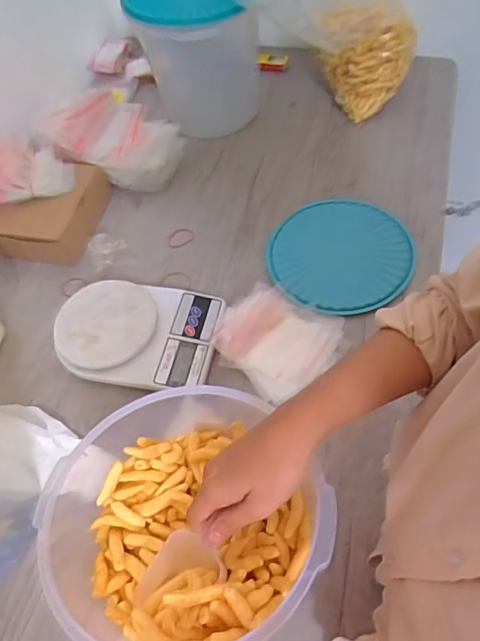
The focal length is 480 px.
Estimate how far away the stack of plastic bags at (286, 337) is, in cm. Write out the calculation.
Edge pixels: (242, 299), (319, 376)
Physical span ≈ 14.0 cm
Span in the image = sqrt((319 - 242)^2 + (376 - 299)^2) = 109 px
Distance = focal length * physical span / span in the image = 480 * 14.0 / 109 = 61.7 cm
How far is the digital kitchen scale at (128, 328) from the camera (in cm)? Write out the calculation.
Edge pixels: (53, 324), (214, 348)
Physical span ≈ 21.5 cm
Span in the image = sqrt((214 - 53)^2 + (348 - 324)^2) = 163 px
Distance = focal length * physical span / span in the image = 480 * 21.5 / 163 = 63.3 cm
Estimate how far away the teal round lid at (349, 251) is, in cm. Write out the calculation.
Edge pixels: (264, 257), (416, 257)
Physical span ≈ 21.7 cm
Span in the image = 416 - 264 = 152 px
Distance = focal length * physical span / span in the image = 480 * 21.7 / 152 = 68.5 cm
